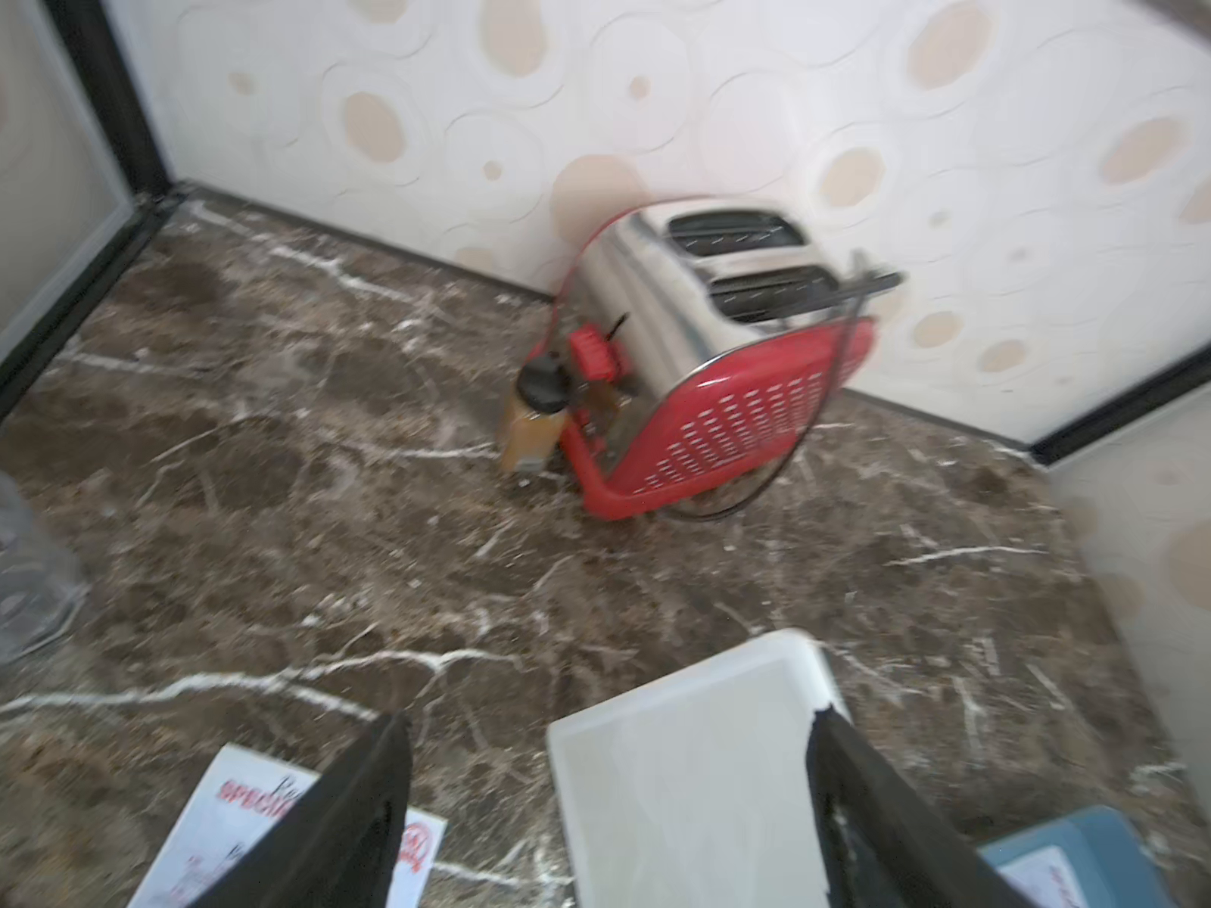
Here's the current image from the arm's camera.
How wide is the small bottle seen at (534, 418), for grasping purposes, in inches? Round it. About 2 inches.
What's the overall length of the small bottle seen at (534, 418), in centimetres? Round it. It's 10 centimetres long.
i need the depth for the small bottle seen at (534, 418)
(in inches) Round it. Somewhere near 15 inches.
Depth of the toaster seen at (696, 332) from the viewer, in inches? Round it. Depth: 14 inches.
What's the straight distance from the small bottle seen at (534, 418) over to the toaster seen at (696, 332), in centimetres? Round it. approx 13 centimetres
